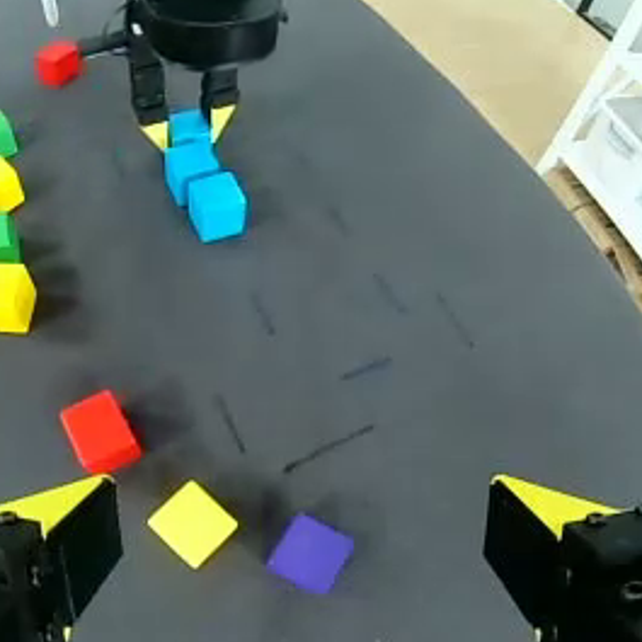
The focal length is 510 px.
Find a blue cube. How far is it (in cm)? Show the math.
Location: (216, 199)
Edge pixels: (210, 176), (225, 235)
Apparent span = √((225 - 210)² + (235 - 176)²) = 61 px
Actual span ≈ 4.0 cm
Depth = focal length · actual span / apparent span = 510 · 4.0 / 61 = 33.4 cm
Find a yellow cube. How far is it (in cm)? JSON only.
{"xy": [190, 522], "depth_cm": 21.2}
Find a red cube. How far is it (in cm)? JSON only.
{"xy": [98, 430], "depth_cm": 22.5}
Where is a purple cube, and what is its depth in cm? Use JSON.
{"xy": [313, 551], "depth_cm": 21.5}
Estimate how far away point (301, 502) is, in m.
0.256
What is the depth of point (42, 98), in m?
0.380
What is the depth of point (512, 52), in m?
2.069
